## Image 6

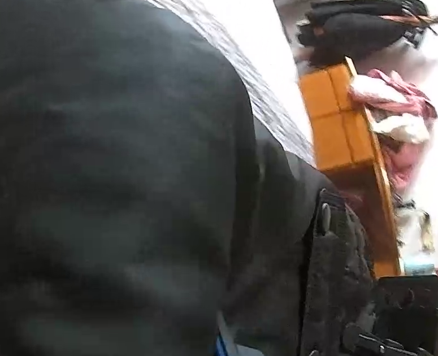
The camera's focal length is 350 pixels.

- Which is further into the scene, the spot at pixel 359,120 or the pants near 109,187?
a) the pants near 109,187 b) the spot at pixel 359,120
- b
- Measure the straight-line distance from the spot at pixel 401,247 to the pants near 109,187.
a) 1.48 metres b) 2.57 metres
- b
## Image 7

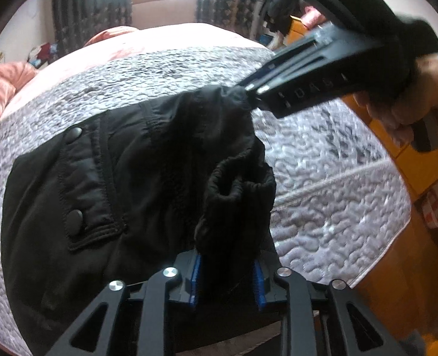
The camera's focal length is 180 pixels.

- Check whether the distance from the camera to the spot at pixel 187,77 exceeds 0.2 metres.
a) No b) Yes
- b
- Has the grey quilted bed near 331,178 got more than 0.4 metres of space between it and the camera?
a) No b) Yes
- a
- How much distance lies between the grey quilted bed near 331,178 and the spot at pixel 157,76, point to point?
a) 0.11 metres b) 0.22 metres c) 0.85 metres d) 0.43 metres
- d
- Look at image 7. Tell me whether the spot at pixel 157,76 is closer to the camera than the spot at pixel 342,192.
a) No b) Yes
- a
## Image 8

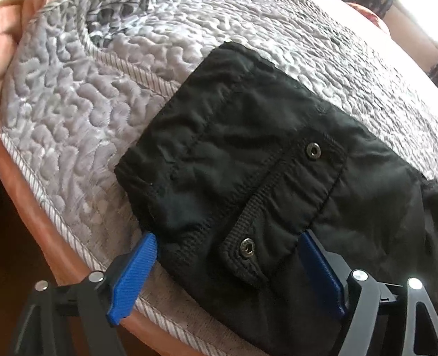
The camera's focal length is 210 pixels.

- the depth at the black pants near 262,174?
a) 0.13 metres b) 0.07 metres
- a
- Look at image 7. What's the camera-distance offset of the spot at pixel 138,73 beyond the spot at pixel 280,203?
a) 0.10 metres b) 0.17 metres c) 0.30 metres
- b
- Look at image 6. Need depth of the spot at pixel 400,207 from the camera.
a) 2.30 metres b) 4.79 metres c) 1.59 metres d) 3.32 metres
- a
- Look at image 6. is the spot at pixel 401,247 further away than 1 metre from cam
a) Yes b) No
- a
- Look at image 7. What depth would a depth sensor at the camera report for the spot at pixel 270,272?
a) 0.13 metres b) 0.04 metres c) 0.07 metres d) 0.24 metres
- c
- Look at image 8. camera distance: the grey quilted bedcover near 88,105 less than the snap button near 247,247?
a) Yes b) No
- b
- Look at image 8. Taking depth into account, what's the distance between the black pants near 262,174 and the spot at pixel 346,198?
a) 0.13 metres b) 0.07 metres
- b
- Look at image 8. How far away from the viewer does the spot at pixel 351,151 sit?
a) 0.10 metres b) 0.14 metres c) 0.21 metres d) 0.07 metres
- b
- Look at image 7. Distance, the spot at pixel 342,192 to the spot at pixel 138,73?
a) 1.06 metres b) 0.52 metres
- b
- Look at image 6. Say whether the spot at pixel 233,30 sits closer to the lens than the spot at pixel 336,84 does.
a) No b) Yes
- b
